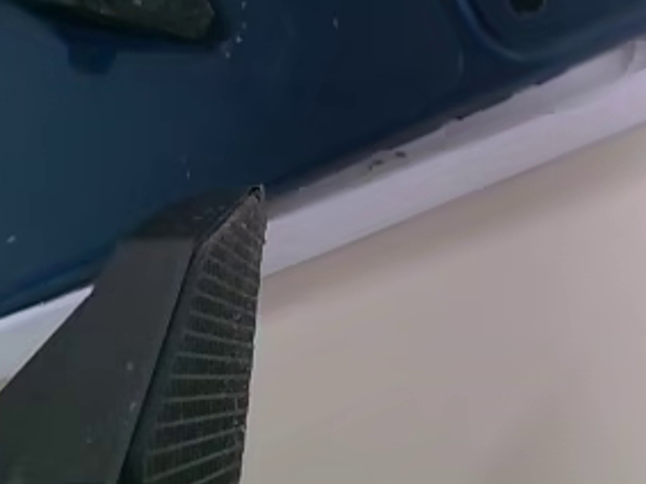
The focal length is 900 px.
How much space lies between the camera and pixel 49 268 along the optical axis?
14.3 cm

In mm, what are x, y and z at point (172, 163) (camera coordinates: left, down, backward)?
(24, -13, -145)

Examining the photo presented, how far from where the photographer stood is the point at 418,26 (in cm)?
15.4

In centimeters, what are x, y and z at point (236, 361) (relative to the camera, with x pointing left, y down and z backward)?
(0.8, 1.1, -8.5)

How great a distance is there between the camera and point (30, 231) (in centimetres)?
14.3

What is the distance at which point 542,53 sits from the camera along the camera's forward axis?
0.16 meters

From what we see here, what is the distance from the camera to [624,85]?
0.18 meters

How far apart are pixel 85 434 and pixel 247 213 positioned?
34 millimetres

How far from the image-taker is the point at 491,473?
151mm

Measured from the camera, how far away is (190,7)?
0.478 feet

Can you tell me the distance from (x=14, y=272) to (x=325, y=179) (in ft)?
0.17

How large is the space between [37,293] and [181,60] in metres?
0.04

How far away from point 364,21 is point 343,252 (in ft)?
0.16

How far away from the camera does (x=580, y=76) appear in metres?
0.17

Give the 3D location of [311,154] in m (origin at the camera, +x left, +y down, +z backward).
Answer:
(0.002, -0.015, -0.148)

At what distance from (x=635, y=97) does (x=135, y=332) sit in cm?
14.5

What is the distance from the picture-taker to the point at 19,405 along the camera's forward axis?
6.8cm
